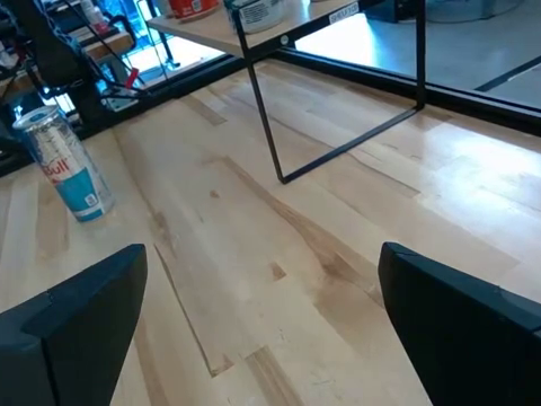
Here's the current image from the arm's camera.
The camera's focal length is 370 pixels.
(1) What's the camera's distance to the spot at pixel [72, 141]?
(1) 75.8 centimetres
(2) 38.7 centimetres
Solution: 2
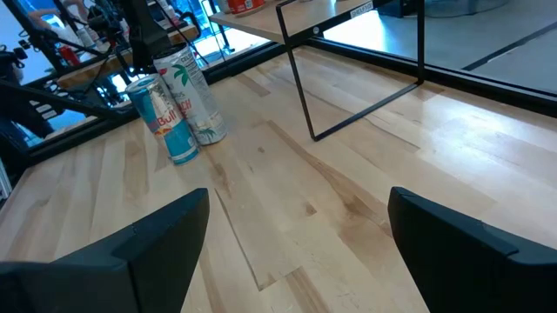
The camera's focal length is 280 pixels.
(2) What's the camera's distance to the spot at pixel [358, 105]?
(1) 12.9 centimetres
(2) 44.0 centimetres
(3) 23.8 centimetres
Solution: 2
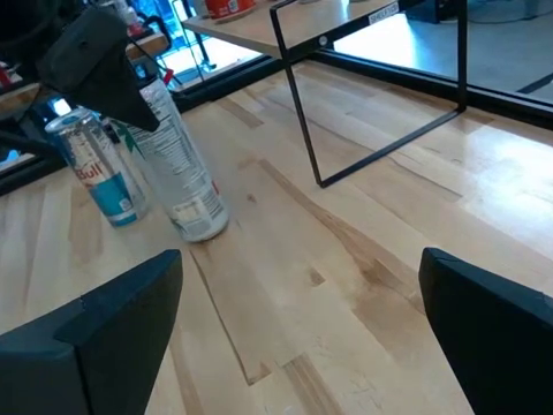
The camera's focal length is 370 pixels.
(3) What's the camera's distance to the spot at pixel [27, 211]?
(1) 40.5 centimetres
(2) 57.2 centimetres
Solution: 2
